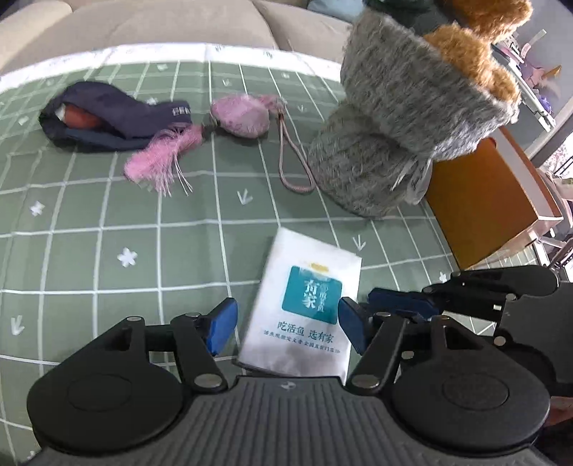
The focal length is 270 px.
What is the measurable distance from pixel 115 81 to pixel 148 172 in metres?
0.193

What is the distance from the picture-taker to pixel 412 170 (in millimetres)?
195

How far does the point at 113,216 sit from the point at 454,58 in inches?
9.77

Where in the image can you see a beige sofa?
(161, 24)

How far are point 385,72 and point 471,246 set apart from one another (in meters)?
0.208

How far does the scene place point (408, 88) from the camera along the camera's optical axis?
13.1 centimetres

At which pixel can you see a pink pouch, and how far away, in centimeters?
(241, 116), 22.9 centimeters

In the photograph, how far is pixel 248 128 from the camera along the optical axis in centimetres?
23.2

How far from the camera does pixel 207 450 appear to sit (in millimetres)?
38

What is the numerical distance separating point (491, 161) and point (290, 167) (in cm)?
21.0

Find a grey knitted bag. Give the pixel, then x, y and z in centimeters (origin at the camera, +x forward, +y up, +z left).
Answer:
(393, 118), at (15.4, 8.0, -6.9)

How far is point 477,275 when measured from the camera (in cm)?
15.1

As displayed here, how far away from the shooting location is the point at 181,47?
333mm

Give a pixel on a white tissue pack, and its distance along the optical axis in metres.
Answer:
[304,311], 0.158 metres

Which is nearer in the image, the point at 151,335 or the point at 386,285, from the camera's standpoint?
the point at 151,335

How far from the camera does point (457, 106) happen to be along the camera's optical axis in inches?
4.79

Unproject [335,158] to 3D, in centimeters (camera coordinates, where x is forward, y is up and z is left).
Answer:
(21.9, 6.9, -4.0)

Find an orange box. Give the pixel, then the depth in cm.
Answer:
(476,201), 23.2 cm

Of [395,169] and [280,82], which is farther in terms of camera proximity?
[280,82]

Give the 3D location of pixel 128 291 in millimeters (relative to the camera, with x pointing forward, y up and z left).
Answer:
(149, -34, 104)

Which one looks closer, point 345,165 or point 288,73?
point 345,165

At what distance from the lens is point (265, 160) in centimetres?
24.3

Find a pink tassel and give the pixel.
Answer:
(165, 158)
